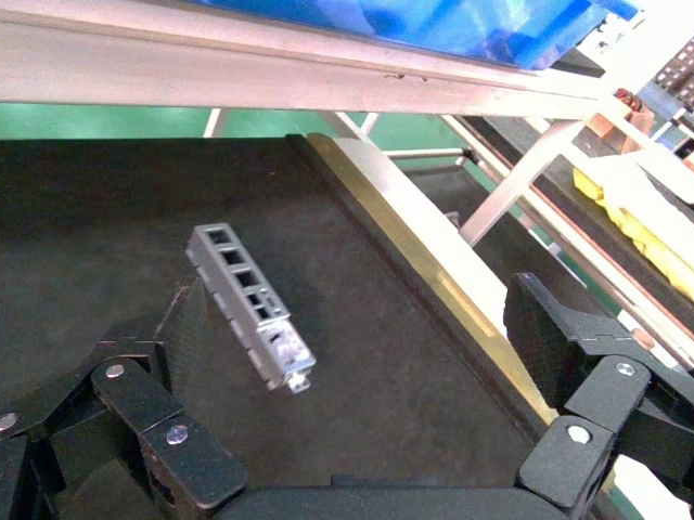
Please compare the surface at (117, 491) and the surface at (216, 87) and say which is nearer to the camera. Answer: The surface at (216, 87).
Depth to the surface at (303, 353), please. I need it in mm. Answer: 367mm.
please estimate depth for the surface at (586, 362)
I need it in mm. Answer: 118mm.
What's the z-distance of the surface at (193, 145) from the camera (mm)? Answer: 493mm.
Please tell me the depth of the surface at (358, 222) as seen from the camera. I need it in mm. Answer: 540mm.
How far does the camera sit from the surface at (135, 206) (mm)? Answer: 401mm.
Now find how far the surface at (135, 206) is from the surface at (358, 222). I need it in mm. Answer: 241mm.
